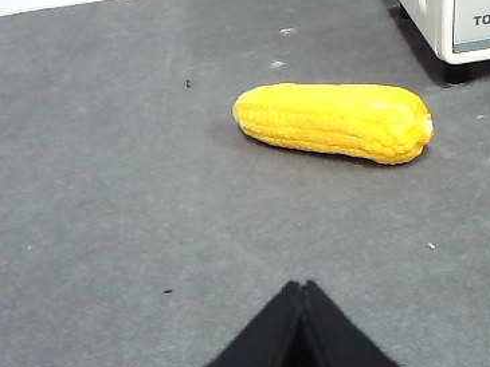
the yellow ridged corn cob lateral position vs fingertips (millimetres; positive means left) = -44
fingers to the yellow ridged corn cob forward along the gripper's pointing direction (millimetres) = 226
